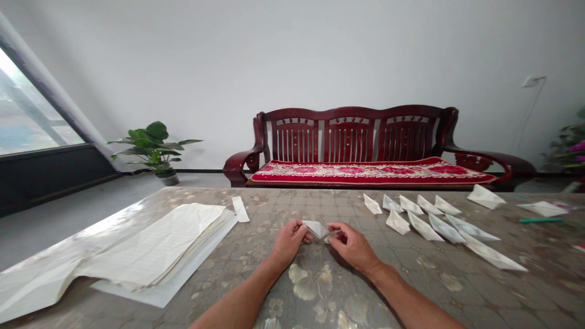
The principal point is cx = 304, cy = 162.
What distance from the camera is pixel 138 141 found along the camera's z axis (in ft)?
4.68

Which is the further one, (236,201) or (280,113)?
(280,113)

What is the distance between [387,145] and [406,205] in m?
1.01

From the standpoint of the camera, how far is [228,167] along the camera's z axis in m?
0.94

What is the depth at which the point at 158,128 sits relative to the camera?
1397 millimetres

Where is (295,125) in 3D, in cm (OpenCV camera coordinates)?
(-7.8, -45.6, 132.1)

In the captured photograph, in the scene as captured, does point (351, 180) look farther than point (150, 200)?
Yes

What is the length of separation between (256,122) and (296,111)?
0.38 m

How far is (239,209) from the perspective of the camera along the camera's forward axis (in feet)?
1.73

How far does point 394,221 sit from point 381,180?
53.4 cm

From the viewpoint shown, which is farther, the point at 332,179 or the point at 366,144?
the point at 366,144

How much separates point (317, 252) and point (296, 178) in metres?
0.65

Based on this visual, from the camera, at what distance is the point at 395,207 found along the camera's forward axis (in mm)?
490

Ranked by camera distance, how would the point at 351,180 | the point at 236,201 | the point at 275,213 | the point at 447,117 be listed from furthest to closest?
the point at 447,117 > the point at 351,180 > the point at 236,201 > the point at 275,213

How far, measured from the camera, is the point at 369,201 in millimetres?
521

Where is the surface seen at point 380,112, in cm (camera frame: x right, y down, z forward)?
(67.7, -59.1, 126.8)

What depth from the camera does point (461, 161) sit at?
1.14 metres

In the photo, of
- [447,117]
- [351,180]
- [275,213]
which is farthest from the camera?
[447,117]

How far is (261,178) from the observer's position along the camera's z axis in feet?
3.27

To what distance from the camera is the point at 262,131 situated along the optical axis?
1.34 m

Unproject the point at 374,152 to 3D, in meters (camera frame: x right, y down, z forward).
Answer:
(0.667, -0.131, 1.361)

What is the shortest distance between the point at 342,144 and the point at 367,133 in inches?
10.49

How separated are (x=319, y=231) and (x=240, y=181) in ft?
2.56
